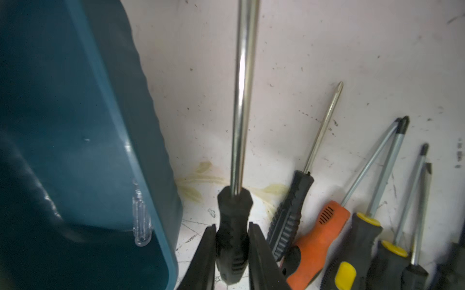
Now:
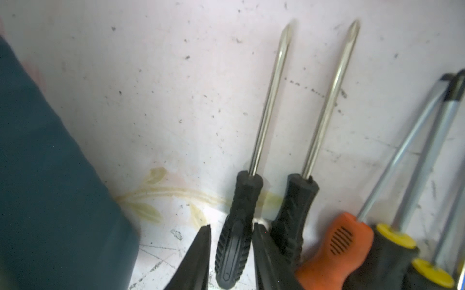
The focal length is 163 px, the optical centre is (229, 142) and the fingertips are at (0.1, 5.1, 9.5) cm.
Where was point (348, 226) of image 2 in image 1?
[333, 206]
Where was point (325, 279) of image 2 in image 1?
[314, 240]
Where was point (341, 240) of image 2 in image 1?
[326, 214]
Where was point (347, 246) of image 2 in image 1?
[329, 218]
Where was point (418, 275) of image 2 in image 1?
[383, 249]
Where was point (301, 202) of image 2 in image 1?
[301, 188]
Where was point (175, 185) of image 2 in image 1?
[216, 175]
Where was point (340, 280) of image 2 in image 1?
[324, 242]
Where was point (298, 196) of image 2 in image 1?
[299, 184]
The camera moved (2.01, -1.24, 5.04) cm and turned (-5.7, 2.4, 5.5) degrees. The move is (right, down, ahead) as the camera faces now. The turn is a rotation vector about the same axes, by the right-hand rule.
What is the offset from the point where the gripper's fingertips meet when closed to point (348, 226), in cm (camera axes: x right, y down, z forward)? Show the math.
Match in image 1: (333, 206)
Lens distortion: small
With the camera's turn undone = (333, 206) rotated by (5.7, -2.4, -5.5) degrees = (325, 177)
Shift in y = 177 - 226 = -49 px
Pixels from centre = 177 - 142 = 35 px
Depth = (focal length * move down - pixels from centre * move ahead) / shift = (163 * (-1.24) - 35 * 5.04) / (-49) = (-202.12 - 176.4) / (-49) = -378.52 / (-49) = 7.7 cm
Right of the camera: about 5.6 cm
Down from the camera: about 3.7 cm
Offset = (right, down, depth) - fingertips = (5.6, 3.7, 7.7) - (0.1, 5.1, 9.5) = (5.5, -1.4, -1.8) cm
Between the fingers? no
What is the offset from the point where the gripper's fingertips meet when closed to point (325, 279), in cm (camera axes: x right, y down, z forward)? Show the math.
Match in image 1: (314, 240)
Lens distortion: small
With the camera's turn undone = (314, 240) rotated by (5.7, -2.4, -5.5) degrees = (309, 210)
Shift in y = 210 - 279 = -69 px
Pixels from centre = 210 - 142 = 68 px
Depth = (focal length * move down - pixels from centre * move ahead) / shift = (163 * (-1.24) - 68 * 5.04) / (-69) = (-202.12 - 342.72) / (-69) = -544.84 / (-69) = 7.9 cm
Right of the camera: about 4.6 cm
Down from the camera: about 6.2 cm
Offset = (right, down, depth) - fingertips = (4.6, 6.2, 7.9) - (0.1, 5.1, 9.5) = (4.5, 1.1, -1.6) cm
Between the fingers? maybe
